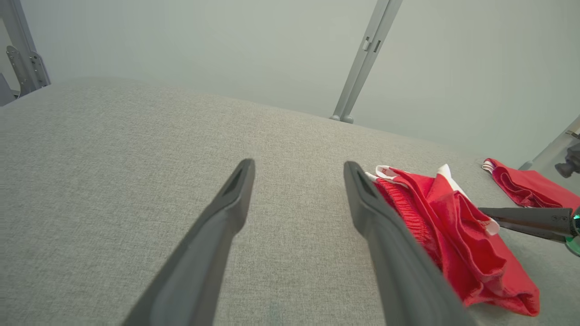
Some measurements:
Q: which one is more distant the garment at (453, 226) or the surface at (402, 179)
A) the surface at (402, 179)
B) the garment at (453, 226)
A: A) the surface at (402, 179)
